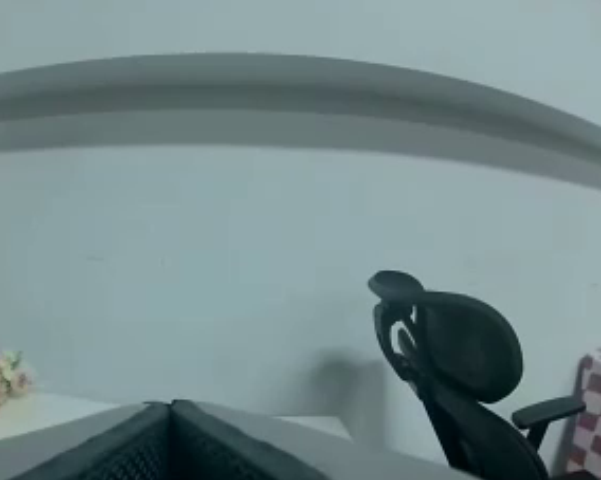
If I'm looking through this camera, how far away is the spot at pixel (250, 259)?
0.756 meters.
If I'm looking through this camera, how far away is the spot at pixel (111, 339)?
0.660 meters.
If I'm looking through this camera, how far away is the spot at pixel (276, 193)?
0.773 meters.
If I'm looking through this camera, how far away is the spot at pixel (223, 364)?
0.739 meters.
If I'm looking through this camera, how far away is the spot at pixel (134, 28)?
0.535 meters.
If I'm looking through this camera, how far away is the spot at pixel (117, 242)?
0.666 meters.
